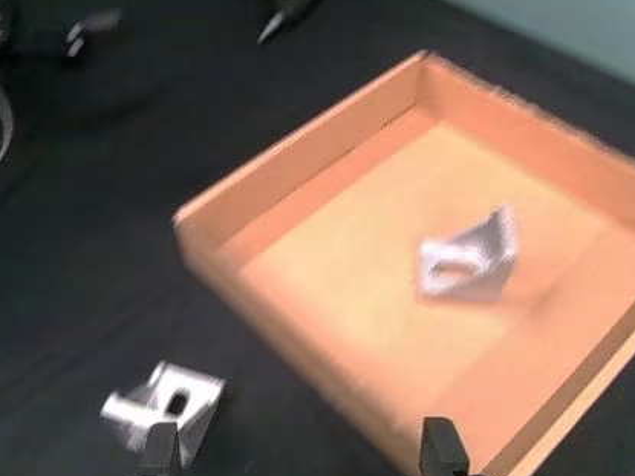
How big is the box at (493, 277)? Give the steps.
True span ≈ 20.1 cm
Edge pixels: (312, 120), (610, 378)
Span in pixels = sqrt((610 - 312)^2 + (378 - 120)^2) = 394 px
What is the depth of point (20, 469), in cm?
27.6
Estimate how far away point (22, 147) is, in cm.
41.6
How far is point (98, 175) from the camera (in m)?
0.395
